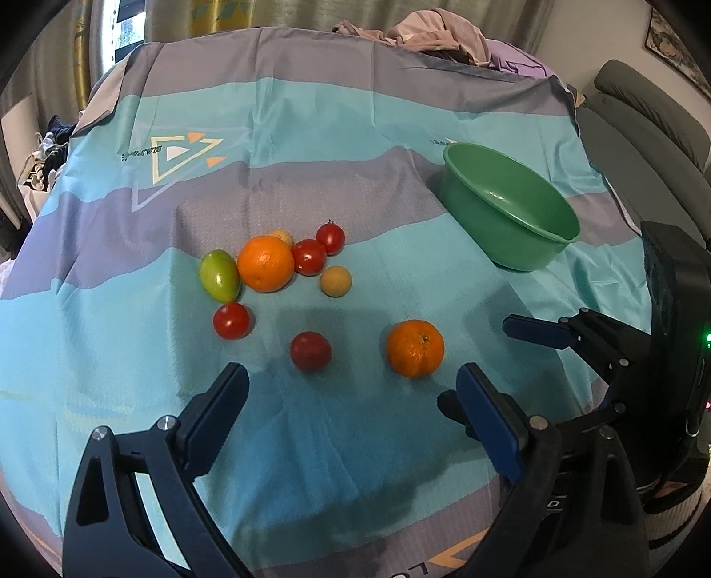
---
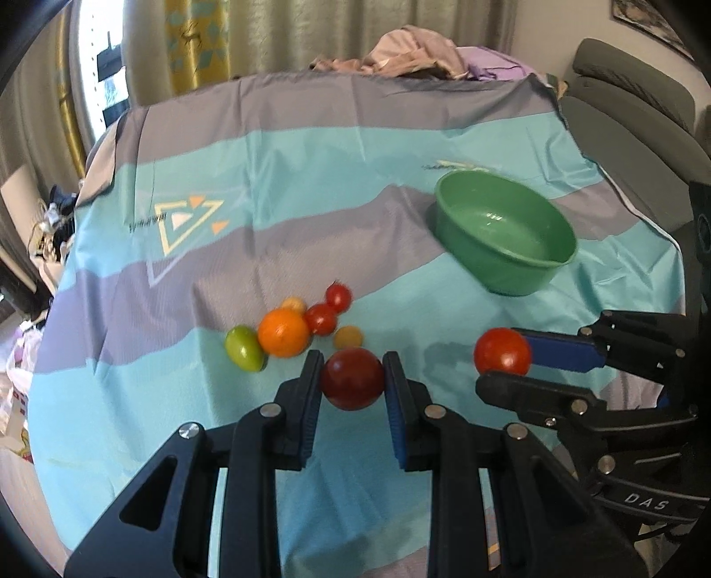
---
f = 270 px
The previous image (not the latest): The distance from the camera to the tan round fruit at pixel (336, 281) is 8.5 inches.
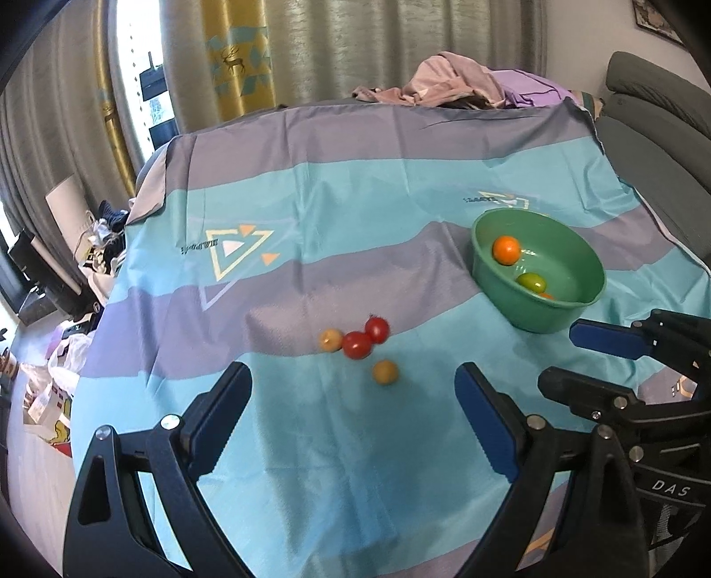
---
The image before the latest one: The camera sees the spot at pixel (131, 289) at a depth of 10.7 inches.
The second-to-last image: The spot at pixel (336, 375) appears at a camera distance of 4.0 inches.
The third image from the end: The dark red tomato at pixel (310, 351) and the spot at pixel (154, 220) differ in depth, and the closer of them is the dark red tomato at pixel (310, 351).
